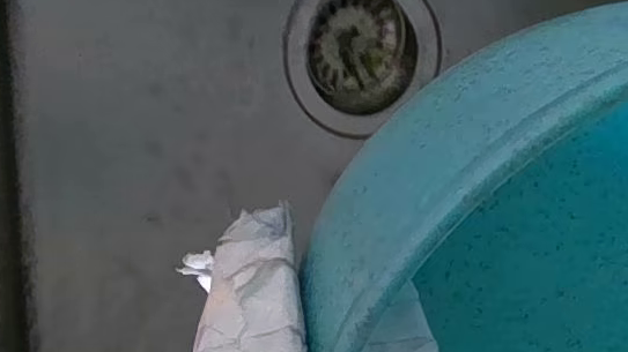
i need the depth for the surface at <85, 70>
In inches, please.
approx. 18.7 in
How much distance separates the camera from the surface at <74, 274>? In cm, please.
approx. 47.2 cm
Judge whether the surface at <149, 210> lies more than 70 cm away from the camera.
no
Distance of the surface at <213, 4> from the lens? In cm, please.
approx. 50.4 cm
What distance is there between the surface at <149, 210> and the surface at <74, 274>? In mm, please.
approx. 65 mm
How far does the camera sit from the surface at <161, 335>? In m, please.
approx. 0.496 m
